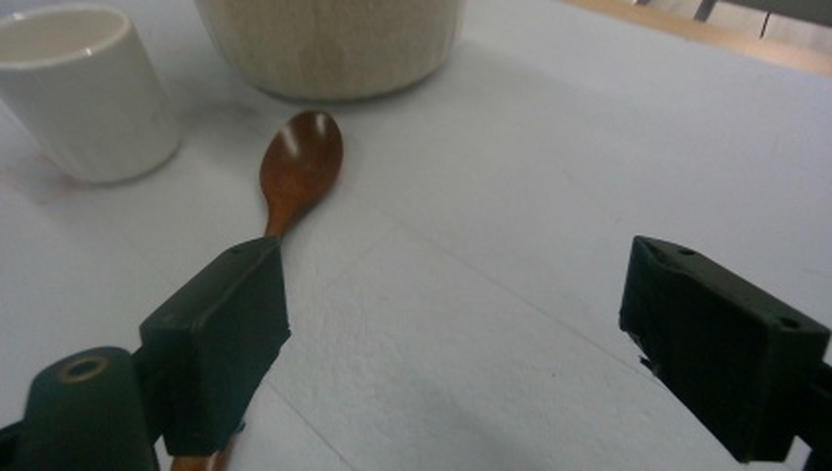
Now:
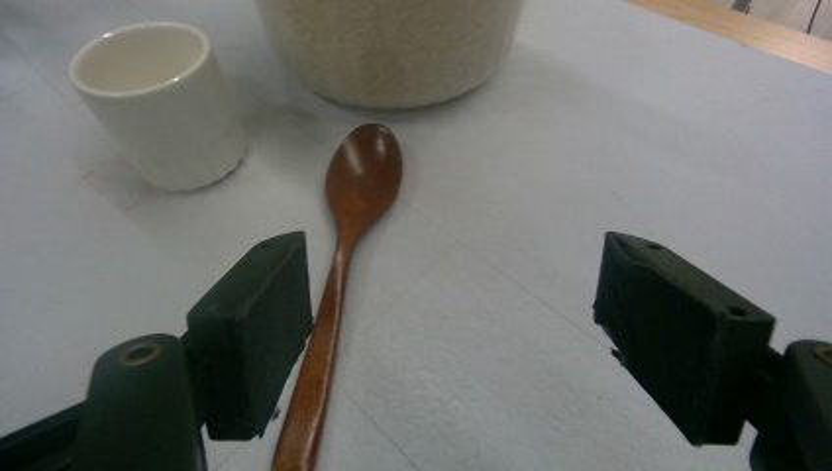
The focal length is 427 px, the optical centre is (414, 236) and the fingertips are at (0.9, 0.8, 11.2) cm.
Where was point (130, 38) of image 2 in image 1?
[45, 21]
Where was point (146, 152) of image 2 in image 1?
[60, 136]
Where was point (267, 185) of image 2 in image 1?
[202, 177]
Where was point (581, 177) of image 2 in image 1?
[534, 160]
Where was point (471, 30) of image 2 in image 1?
[409, 11]
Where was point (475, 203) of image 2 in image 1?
[420, 185]
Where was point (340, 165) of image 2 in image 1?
[277, 152]
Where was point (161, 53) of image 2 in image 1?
[78, 34]
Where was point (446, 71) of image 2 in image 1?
[387, 56]
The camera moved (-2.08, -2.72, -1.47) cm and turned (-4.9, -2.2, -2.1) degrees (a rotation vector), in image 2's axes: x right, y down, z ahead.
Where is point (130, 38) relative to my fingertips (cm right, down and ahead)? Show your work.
In image 1: (45, 21)
Lens distortion: small
Without the rotation = (45, 21) rotated by (4.9, 2.2, 2.1) degrees = (64, -33)
Shift in y = -33 - 38 = -71 px
Pixels from centre = -33 - 236 = -269 px
Depth = (focal length × move down - pixels from centre × move ahead) / shift = (427 × (-2.72) - (-269) × (-1.47)) / (-71) = (-1161.44 - 395.43) / (-71) = -1556.87 / (-71) = 21.9 cm
Right of the camera ≈ -14.7 cm
Down from the camera ≈ -10.3 cm
From the fingertips = (right, down, depth) - fingertips = (-14.7, -10.3, 21.9) - (0.9, 0.8, 11.2) = (-15.6, -11.1, 10.7) cm
Would the fingertips close on that exact spot? no
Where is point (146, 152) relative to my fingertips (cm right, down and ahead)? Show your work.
In image 1: (60, 136)
Lens distortion: small
Without the rotation = (60, 136) rotated by (4.9, 2.2, 2.1) degrees = (83, 88)
Shift in y = 88 - 152 = -64 px
Pixels from centre = 88 - 236 = -148 px
Depth = (focal length × move down - pixels from centre × move ahead) / shift = (427 × (-2.72) - (-148) × (-1.47)) / (-64) = (-1161.44 - 217.56) / (-64) = -1379 / (-64) = 21.5 cm
Right of the camera ≈ -13.6 cm
Down from the camera ≈ -4.3 cm
From the fingertips = (right, down, depth) - fingertips = (-13.6, -4.3, 21.5) - (0.9, 0.8, 11.2) = (-14.5, -5.1, 10.3) cm
Would the fingertips close on that exact spot? no
